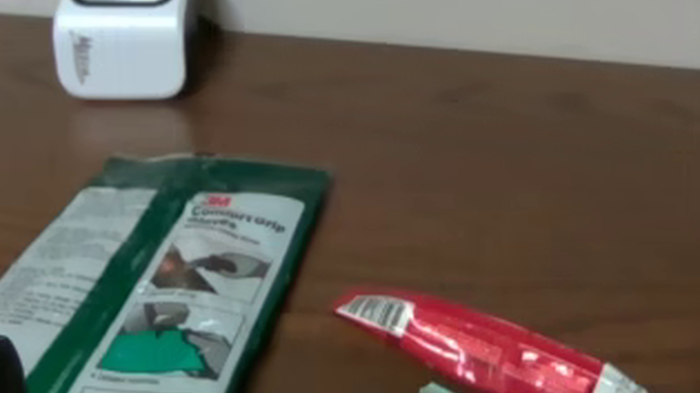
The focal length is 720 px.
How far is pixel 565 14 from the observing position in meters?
0.574

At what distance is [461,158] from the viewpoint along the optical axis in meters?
0.465

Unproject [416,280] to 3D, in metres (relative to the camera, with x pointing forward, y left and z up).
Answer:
(0.367, -0.034, -0.042)

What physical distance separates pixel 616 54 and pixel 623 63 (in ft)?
0.034

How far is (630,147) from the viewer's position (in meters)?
0.480

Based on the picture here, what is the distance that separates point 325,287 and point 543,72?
306 millimetres

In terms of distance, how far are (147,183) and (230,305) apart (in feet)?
0.383

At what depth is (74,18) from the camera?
483mm

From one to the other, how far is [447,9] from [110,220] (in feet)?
1.109

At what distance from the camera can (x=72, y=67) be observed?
1.632 feet

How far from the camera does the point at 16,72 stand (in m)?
0.548

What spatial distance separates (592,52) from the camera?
58.9 cm

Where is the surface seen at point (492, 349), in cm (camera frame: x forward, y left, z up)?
(30.8, -6.0, -6.4)

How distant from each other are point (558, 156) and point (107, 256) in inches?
11.21

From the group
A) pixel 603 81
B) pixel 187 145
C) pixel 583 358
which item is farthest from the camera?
pixel 603 81

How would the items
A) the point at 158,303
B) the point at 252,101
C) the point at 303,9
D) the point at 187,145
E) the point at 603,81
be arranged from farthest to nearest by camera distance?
the point at 303,9, the point at 603,81, the point at 252,101, the point at 187,145, the point at 158,303

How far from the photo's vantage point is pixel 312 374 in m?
0.318

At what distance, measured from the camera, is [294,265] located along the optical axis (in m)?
0.365

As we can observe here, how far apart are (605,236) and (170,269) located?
0.766 feet

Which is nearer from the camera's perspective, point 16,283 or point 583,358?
point 583,358

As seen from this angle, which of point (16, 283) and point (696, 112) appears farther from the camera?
point (696, 112)

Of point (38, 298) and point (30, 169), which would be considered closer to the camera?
point (38, 298)

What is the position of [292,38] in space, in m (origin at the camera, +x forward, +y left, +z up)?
(0.614, 0.049, 0.136)
